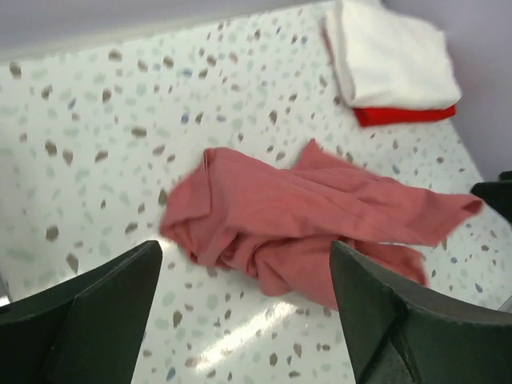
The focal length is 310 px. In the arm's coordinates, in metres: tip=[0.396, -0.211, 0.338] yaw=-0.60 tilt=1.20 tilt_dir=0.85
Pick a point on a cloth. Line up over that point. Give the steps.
Cloth: at (250, 216)
Spot straight below the gripper: (184, 285)
Error right in the image ≈ 0.063 m
Error up in the image ≈ 0.077 m
Image right, in the arm's axes = (cos(yaw), sin(yaw)) = (cos(-0.60), sin(-0.60)) = (0.825, -0.565)
Image up, in the arm's axes = (-sin(yaw), cos(yaw)) = (0.565, 0.825)
Move = error right × image right + error up × image up = 0.063 × (0.825, -0.565) + 0.077 × (0.565, 0.825) = (0.095, 0.028) m
New position = tip + move = (0.396, -0.211) + (0.095, 0.028) = (0.491, -0.183) m
Length of the move = √(0.095² + 0.028²) = 0.099 m
Lined up before the move (within 0.02 m)? 0.099 ≥ 0.02, so no
